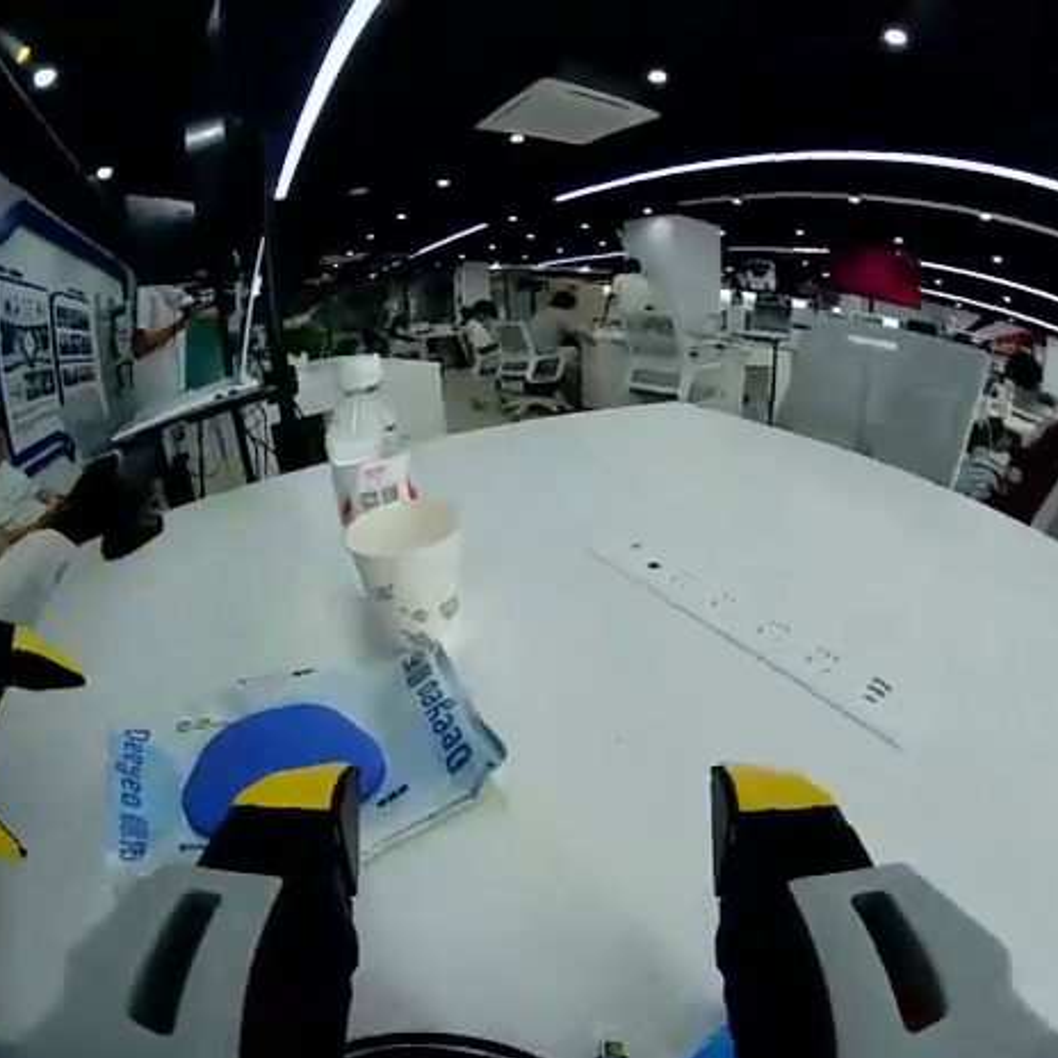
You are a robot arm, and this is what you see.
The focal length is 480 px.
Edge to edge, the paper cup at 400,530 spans 0.058 m.
